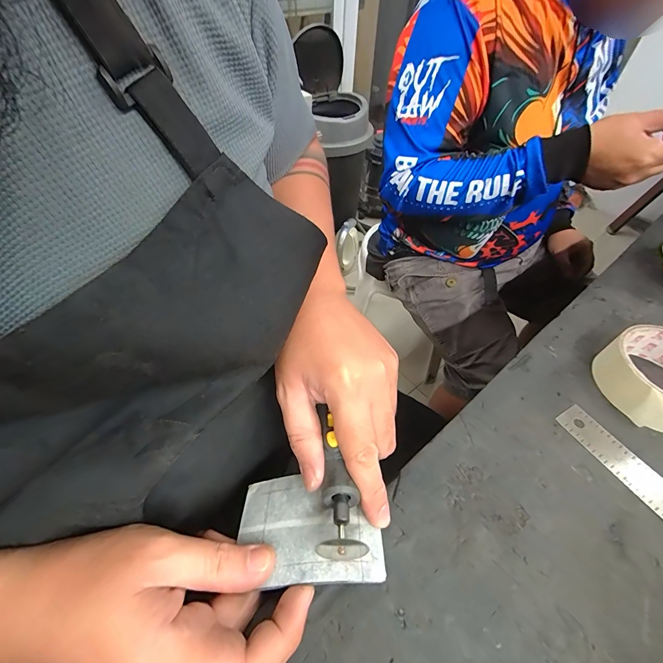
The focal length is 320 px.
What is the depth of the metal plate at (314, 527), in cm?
21.7
